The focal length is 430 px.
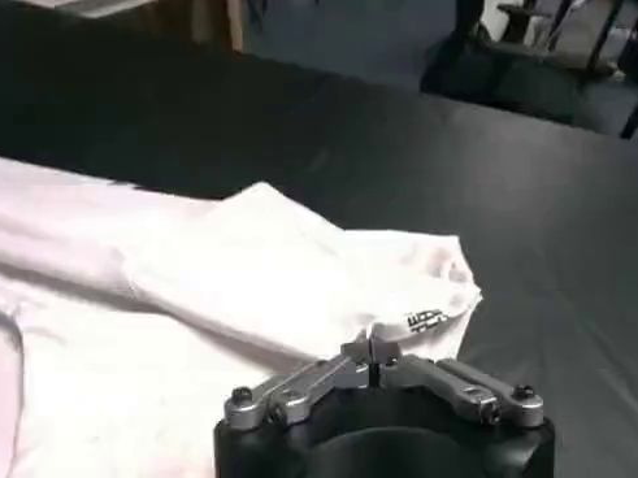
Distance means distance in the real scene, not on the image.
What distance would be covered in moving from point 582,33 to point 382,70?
1.755 m

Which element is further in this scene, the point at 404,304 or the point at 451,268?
the point at 451,268

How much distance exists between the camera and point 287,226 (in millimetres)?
305

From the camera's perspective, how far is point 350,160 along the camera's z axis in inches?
16.04

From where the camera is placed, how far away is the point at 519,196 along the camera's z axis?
0.376m

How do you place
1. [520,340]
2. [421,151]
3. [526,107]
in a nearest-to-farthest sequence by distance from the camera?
1. [520,340]
2. [421,151]
3. [526,107]

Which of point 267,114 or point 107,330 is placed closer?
point 107,330

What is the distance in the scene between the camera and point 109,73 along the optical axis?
1.740 feet

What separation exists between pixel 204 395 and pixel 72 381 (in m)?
0.071

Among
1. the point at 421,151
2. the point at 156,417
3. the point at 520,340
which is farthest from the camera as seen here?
the point at 421,151

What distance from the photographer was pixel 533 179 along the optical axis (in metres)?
0.398

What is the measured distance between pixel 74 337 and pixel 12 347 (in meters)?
0.035

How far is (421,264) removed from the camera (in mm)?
288

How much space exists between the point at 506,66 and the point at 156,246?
1327 mm

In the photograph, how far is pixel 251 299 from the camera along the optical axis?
244mm

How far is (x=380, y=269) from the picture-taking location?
27.0cm

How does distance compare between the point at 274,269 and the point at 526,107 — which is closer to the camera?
the point at 274,269

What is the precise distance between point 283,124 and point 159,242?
22.4 centimetres

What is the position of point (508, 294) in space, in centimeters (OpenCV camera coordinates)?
(13.3, 3.9, 28.6)

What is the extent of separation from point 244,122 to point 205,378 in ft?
1.013

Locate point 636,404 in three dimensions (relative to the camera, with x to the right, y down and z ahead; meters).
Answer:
(0.181, 0.095, 0.226)

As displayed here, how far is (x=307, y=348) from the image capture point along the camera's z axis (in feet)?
0.694

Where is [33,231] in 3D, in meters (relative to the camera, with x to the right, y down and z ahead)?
(-0.181, -0.004, 0.279)
